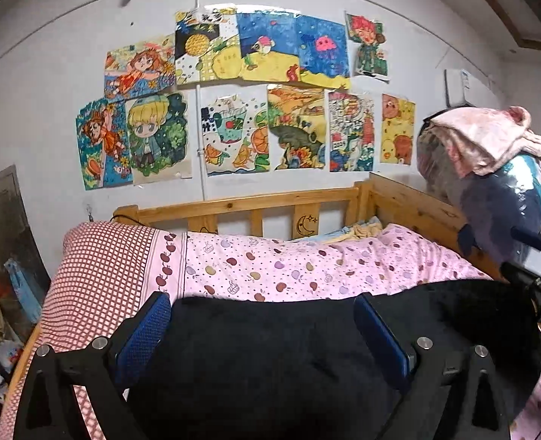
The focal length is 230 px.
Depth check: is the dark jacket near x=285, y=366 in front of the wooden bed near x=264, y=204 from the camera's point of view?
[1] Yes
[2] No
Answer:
[1] Yes
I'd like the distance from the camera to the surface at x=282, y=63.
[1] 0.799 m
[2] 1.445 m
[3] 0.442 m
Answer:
[1] 0.799 m
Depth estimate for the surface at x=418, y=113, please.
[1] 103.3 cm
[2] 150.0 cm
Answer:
[1] 103.3 cm
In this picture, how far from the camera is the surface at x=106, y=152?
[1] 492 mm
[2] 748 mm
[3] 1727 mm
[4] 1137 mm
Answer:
[2] 748 mm
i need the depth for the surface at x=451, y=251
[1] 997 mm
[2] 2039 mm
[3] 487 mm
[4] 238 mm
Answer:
[3] 487 mm
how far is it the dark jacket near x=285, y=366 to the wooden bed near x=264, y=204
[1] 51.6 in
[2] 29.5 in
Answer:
[2] 29.5 in
